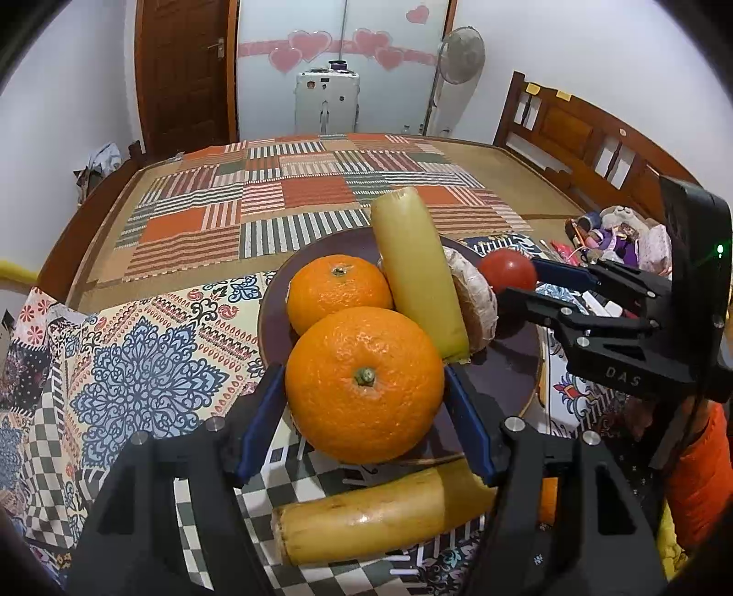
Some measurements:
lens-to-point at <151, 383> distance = 150 millimeters.
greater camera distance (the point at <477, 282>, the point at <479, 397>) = The point at <477, 282>.
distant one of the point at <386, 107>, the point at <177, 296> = The point at <386, 107>.
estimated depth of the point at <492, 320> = 163 millimeters.
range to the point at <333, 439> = 88 millimeters.
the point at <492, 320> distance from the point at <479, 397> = 87 millimeters.
